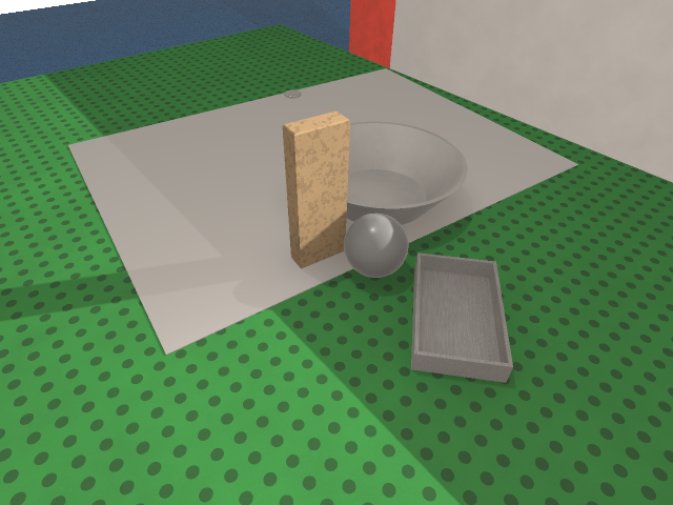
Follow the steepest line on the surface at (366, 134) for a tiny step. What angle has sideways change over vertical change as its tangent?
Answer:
34°
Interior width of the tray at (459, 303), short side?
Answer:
5 centimetres
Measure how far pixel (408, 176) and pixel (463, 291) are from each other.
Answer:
14 centimetres
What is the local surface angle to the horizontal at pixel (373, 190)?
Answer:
0°
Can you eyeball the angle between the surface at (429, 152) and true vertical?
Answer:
35°
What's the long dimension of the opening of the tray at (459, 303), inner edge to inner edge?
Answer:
8 centimetres
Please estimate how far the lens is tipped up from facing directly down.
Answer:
48°
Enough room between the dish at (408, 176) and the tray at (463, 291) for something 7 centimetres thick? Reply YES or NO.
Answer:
NO
